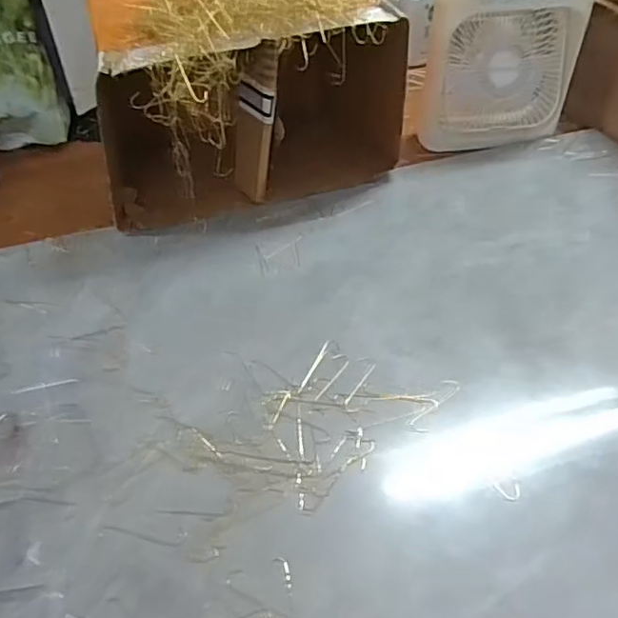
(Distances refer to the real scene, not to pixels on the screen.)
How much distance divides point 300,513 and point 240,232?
0.349 metres

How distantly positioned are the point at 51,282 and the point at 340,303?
12.28 inches

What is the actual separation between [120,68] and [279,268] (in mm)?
253

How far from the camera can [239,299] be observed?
1.945 ft

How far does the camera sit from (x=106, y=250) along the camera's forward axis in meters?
0.651

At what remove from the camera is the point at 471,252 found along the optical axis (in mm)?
635

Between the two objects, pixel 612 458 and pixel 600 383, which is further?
pixel 600 383

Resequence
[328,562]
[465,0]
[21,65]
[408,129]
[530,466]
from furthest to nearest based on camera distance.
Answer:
[408,129] > [21,65] > [465,0] > [530,466] > [328,562]

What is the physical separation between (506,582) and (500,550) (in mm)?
21

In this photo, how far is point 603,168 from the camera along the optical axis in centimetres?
76.1

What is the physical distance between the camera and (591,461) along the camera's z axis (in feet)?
1.520

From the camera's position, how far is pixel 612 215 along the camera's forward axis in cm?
68.5

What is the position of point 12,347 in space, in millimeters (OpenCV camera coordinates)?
(-287, 36, 552)

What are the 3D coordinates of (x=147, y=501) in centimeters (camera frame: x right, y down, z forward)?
(-12.4, 14.6, 44.2)

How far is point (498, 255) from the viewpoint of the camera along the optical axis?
634 millimetres

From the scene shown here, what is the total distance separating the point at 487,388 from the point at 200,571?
10.99 inches

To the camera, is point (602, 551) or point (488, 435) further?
point (488, 435)

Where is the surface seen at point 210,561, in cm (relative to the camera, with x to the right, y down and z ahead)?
(-7.0, 17.7, 41.1)

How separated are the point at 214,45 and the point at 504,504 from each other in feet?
1.553

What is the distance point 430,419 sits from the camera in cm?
49.3

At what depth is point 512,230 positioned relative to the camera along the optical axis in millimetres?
668

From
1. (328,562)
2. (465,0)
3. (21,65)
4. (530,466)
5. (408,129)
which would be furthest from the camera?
(408,129)

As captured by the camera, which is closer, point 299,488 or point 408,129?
point 299,488
